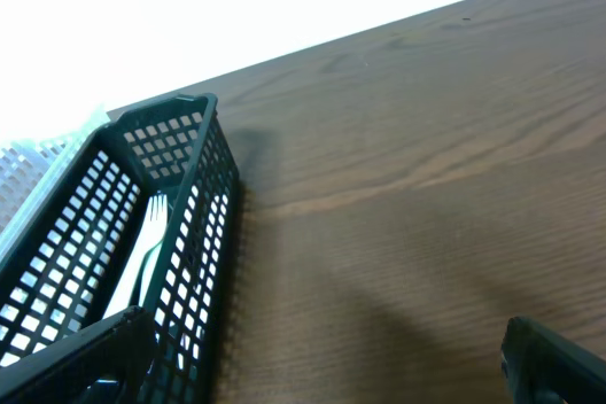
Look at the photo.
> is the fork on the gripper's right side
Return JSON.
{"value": false}
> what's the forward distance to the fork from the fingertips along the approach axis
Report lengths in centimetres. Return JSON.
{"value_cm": 24.2}
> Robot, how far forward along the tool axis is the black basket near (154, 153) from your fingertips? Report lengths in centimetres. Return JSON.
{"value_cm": 27.9}
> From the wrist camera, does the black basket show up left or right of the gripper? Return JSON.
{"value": "left"}
